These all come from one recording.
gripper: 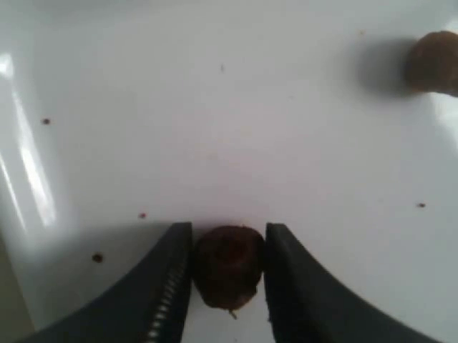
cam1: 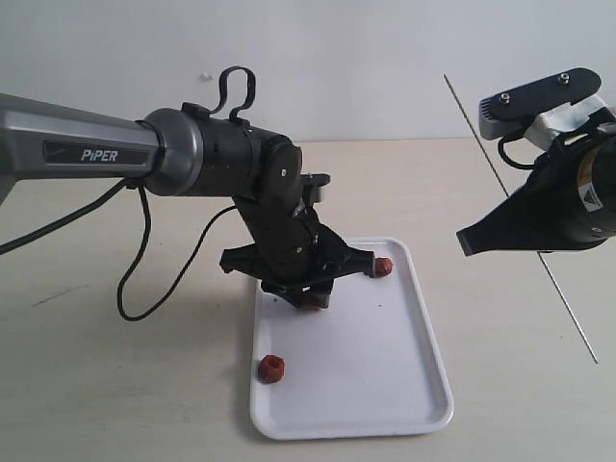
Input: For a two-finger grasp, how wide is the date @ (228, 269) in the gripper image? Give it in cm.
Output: around 2.2 centimetres
